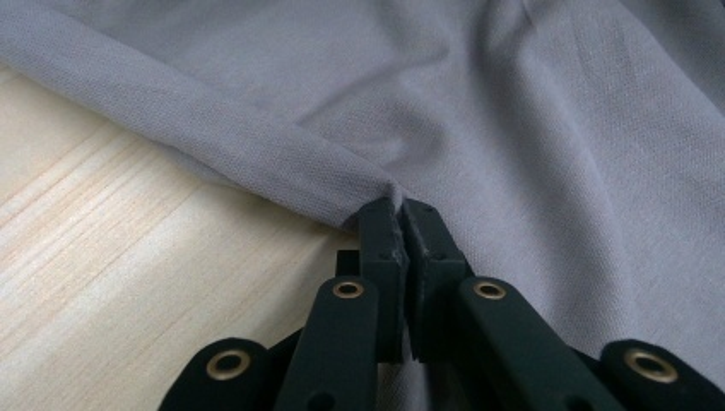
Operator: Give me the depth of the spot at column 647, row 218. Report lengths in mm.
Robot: 111mm
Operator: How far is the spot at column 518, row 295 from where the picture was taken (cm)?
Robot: 7.0cm
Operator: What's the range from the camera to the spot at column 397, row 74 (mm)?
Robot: 122mm
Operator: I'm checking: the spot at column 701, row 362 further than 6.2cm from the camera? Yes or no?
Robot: Yes
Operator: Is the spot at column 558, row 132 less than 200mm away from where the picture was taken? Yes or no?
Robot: Yes
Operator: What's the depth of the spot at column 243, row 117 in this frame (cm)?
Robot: 9.6cm
